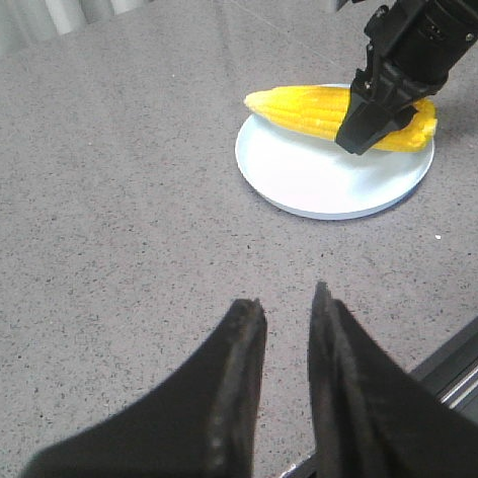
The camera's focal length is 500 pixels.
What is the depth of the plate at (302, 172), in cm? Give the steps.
Actual span ≈ 16.0 cm
Edges: (237, 160), (416, 185)
Apparent span = √((416 - 237)² + (185 - 160)²) = 181 px
Depth = focal length × actual span / apparent span = 500 × 16.0 / 181 = 44.2 cm
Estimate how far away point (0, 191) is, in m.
0.473
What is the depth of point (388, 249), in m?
0.396
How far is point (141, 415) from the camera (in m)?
0.069
